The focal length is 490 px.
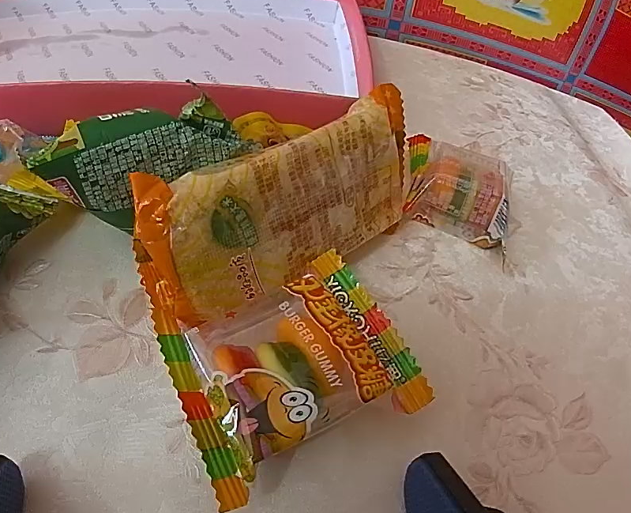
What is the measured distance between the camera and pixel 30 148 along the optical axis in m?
0.15

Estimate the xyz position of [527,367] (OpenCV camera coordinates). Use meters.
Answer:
(0.070, 0.033, 0.145)

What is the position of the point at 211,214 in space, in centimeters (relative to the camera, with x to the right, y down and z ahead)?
(-2.4, -1.0, 11.2)

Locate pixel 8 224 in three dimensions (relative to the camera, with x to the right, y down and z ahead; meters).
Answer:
(-0.090, -0.012, 0.124)

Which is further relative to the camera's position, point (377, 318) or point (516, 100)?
point (516, 100)

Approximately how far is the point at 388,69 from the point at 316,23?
0.07 metres

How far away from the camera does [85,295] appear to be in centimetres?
13.3

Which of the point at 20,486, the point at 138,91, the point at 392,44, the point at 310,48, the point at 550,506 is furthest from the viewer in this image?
the point at 392,44

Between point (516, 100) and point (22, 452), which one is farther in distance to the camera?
point (516, 100)

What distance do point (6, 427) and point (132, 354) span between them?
0.04 metres

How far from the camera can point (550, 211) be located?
20.1 cm

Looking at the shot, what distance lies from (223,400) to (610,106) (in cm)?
39.4

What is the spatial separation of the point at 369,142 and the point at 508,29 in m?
0.24

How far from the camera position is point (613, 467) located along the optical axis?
0.411 ft

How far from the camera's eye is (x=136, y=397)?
0.12 meters

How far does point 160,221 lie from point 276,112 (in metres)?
0.08

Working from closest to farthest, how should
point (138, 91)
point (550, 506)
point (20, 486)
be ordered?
point (20, 486) → point (550, 506) → point (138, 91)

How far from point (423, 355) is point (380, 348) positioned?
32 millimetres

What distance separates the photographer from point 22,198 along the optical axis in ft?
0.42

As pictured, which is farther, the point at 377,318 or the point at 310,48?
the point at 310,48

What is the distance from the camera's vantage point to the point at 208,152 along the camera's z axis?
0.423 feet

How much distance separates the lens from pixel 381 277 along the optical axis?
157mm

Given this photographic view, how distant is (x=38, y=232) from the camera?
0.15 m
